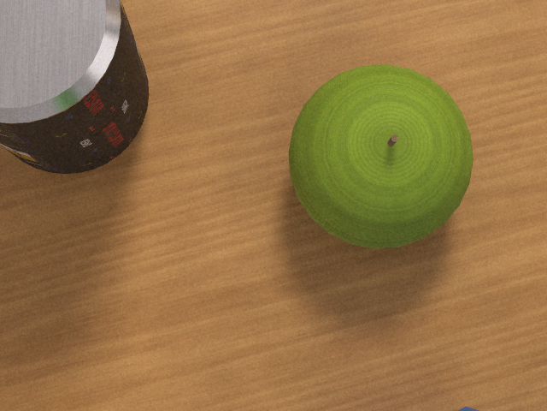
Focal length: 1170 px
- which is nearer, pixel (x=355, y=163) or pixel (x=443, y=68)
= pixel (x=355, y=163)
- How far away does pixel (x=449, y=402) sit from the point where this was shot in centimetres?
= 47.1
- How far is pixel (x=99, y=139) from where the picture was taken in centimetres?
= 42.7
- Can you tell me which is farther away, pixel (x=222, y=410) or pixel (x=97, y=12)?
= pixel (x=222, y=410)
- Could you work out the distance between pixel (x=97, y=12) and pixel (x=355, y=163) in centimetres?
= 11.0
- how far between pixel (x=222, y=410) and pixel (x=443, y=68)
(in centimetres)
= 16.7
